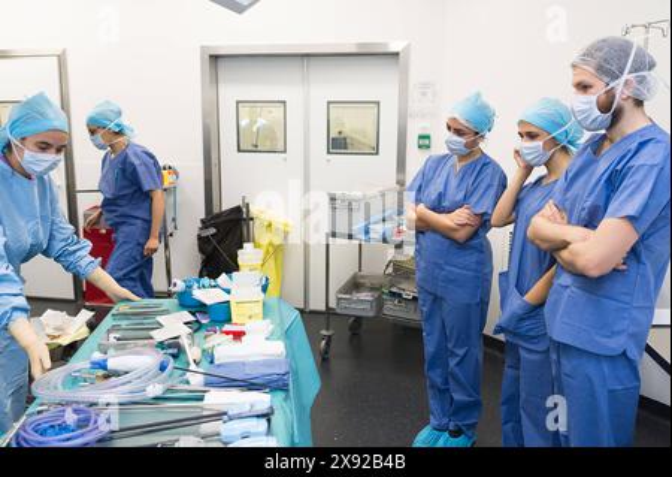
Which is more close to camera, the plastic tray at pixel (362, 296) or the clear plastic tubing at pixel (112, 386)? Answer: The clear plastic tubing.
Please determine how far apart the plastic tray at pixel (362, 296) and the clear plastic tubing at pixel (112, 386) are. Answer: About 2.38 m.
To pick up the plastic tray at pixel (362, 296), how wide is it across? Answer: About 0.37 m.
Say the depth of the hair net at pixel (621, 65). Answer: About 1.78 m.
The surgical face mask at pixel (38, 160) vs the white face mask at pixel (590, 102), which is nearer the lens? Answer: The white face mask.
